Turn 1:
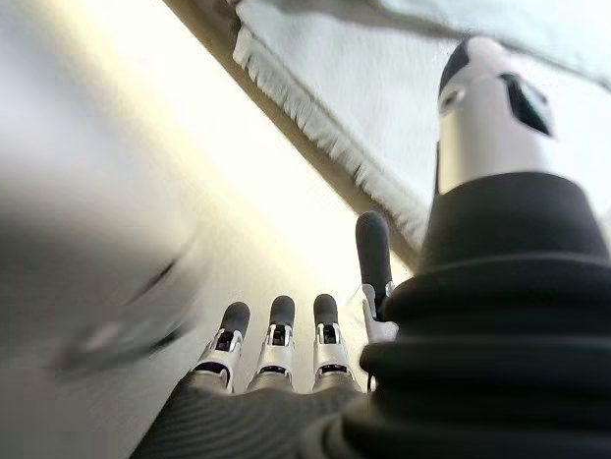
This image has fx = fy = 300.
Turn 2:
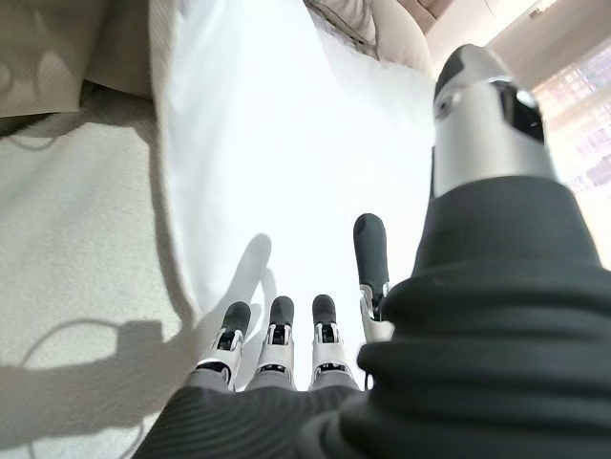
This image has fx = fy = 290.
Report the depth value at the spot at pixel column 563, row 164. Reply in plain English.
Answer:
Maybe 1984 mm.
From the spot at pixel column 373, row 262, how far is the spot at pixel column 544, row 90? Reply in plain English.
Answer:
The distance is about 2585 mm.
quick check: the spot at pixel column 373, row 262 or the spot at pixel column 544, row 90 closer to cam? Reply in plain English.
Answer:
Looks like the spot at pixel column 373, row 262.
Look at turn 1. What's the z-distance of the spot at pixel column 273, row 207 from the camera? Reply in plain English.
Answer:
Roughly 577 mm from the viewpoint.
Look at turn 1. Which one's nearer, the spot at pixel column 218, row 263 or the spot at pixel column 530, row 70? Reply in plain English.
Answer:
The closer one is the spot at pixel column 530, row 70.
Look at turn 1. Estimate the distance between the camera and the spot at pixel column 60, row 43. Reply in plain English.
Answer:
503 mm.
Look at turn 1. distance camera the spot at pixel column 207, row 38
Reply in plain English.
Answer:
The depth is 558 mm.
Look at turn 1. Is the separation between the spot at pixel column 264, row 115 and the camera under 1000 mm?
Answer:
yes
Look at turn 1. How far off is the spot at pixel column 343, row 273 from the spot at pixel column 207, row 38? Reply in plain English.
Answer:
Close to 507 mm.
